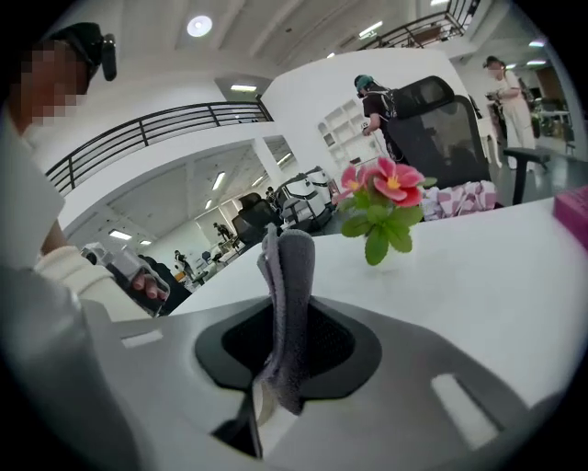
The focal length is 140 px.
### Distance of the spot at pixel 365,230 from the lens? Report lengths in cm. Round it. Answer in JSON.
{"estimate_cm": 14}

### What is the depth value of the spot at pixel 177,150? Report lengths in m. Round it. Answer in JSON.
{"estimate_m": 1.82}

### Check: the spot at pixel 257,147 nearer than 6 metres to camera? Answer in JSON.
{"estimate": true}

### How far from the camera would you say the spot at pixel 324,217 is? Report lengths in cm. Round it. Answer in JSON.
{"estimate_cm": 259}

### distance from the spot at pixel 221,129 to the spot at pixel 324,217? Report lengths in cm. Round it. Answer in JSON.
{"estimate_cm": 282}

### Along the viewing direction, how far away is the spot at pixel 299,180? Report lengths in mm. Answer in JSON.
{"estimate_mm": 2435}

